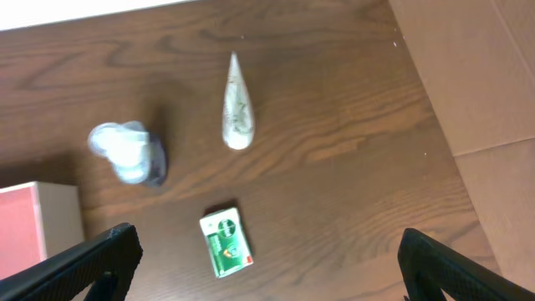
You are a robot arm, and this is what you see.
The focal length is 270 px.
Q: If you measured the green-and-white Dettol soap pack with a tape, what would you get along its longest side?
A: ~3.5 in
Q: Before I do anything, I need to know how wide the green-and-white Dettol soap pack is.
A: ~2.1 in
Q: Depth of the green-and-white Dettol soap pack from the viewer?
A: ~15.5 in
